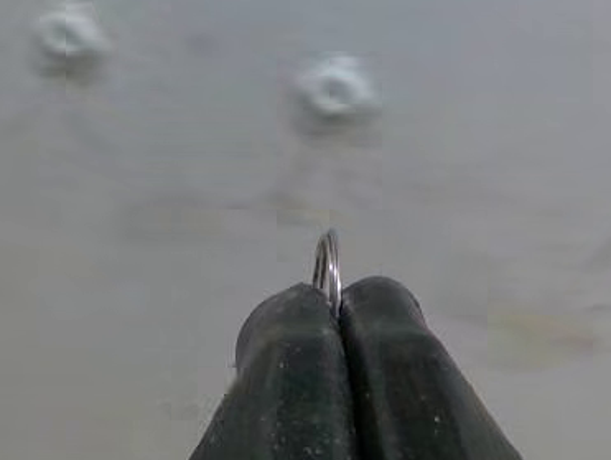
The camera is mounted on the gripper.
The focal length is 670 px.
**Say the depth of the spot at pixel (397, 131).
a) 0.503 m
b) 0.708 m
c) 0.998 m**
a

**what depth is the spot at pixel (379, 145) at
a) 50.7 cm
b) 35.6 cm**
a

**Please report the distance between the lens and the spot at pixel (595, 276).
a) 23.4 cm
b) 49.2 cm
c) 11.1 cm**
b

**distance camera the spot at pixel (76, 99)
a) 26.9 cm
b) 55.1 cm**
b

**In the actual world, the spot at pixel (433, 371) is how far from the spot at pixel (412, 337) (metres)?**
0.006 m

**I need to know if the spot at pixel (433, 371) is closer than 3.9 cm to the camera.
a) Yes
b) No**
b

